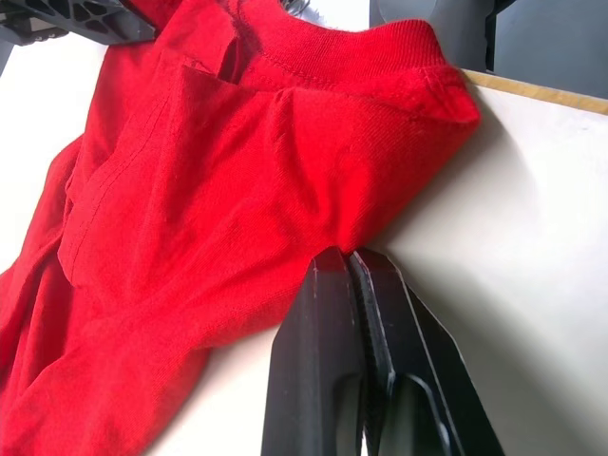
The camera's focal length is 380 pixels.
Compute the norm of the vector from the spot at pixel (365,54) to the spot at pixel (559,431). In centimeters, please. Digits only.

10

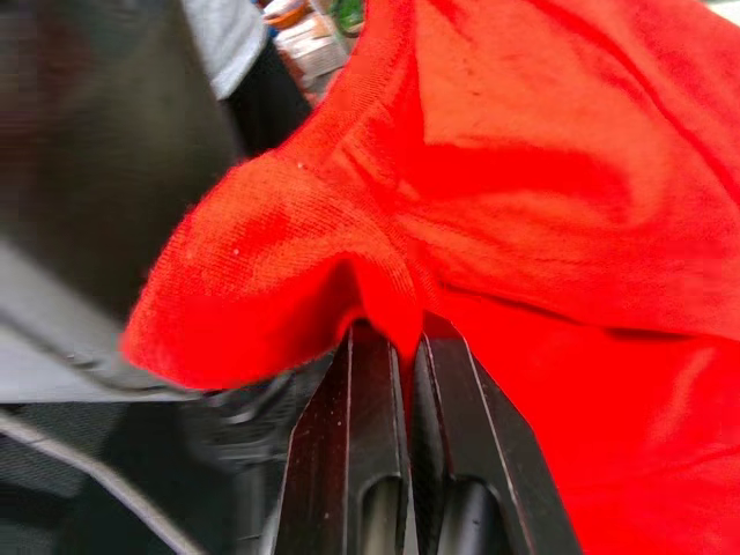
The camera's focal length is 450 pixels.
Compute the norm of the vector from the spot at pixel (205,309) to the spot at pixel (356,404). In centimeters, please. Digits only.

3

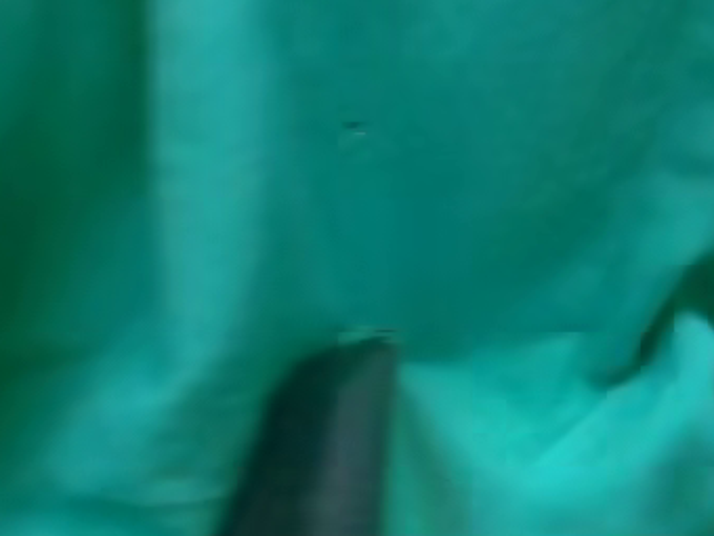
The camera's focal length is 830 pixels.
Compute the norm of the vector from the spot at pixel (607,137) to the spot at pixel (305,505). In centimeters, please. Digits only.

5

